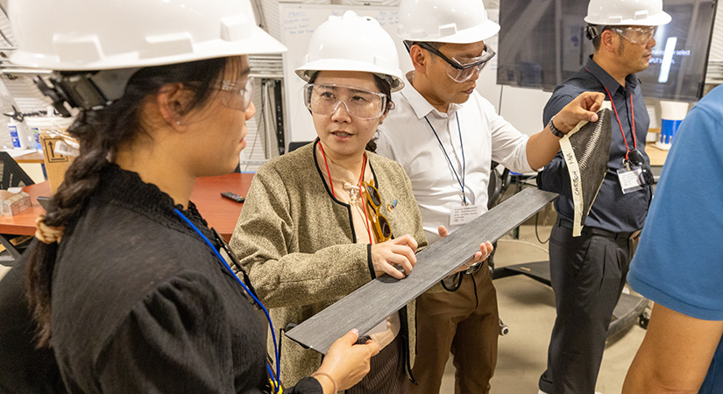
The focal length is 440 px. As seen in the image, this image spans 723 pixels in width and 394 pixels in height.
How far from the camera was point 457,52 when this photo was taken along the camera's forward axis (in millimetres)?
1734

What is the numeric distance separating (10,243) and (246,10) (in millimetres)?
2694

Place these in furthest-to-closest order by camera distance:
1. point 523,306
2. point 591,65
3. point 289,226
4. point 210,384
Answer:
point 523,306 > point 591,65 > point 289,226 > point 210,384

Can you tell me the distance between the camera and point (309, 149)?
1413 mm

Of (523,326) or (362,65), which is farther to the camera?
(523,326)

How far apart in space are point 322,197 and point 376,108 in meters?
0.33

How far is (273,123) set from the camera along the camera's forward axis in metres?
4.99

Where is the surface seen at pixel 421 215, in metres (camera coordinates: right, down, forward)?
(0.23, 0.07, 1.73)

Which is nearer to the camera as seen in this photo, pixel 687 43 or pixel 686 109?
pixel 687 43

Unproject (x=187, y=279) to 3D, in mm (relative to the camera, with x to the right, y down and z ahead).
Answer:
(-239, 114, 607)

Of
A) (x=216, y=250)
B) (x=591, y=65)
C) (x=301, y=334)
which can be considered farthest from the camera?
(x=591, y=65)

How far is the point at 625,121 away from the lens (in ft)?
7.11

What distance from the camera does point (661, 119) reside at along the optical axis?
15.1ft

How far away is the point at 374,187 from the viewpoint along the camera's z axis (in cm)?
145

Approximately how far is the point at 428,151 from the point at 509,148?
49 centimetres

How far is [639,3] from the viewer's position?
84.3 inches

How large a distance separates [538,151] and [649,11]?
0.99 metres

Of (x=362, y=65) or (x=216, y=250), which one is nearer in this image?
(x=216, y=250)

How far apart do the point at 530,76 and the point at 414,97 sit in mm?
2716

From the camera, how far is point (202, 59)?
678 mm

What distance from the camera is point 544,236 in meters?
4.88

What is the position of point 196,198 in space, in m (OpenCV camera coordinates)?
(-1.11, 0.01, 2.97)

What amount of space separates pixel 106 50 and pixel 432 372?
171 cm
